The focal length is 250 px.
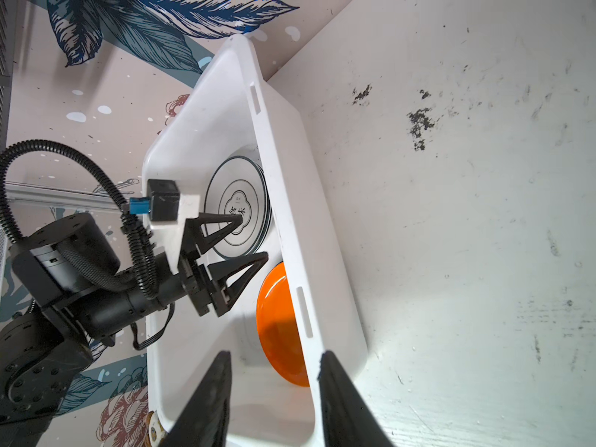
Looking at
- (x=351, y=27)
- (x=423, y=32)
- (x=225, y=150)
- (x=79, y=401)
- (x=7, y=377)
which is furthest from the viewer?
(x=79, y=401)

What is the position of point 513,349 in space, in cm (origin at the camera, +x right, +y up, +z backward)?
(19.2, -10.6, -24.6)

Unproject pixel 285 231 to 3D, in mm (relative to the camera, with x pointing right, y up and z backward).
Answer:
(-13, -6, -229)

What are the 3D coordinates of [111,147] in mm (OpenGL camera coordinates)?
(-456, 173, -568)

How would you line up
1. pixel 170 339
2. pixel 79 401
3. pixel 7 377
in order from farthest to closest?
pixel 79 401, pixel 170 339, pixel 7 377

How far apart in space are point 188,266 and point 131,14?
1.147 feet

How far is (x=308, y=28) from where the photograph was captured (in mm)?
404

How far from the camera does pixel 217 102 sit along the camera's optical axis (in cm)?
37.6

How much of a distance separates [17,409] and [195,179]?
0.399 meters

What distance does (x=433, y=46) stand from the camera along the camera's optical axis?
30.2 centimetres

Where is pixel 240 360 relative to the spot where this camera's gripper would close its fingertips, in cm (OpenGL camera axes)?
(-9.6, -18.5, -35.8)

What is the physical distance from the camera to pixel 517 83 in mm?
257

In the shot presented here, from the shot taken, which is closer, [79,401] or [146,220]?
[146,220]

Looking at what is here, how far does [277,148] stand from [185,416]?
0.731ft

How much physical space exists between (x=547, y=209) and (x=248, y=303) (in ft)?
1.329

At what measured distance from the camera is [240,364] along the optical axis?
1.471 ft

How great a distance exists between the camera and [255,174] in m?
0.438

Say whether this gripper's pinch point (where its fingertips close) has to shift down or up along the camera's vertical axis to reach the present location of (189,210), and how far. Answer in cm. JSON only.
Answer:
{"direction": "up", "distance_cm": 6.2}

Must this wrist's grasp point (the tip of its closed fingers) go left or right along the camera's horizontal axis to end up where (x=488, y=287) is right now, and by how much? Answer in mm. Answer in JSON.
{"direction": "right", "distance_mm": 190}

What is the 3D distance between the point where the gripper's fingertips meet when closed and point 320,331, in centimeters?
11.7

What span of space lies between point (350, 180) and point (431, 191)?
0.325 feet

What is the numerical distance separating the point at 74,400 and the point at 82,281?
664mm

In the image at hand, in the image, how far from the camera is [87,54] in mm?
367

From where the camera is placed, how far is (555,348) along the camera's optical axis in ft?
0.760

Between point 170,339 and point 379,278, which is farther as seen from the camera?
point 170,339

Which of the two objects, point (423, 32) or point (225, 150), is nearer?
point (423, 32)

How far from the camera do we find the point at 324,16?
39.1 centimetres
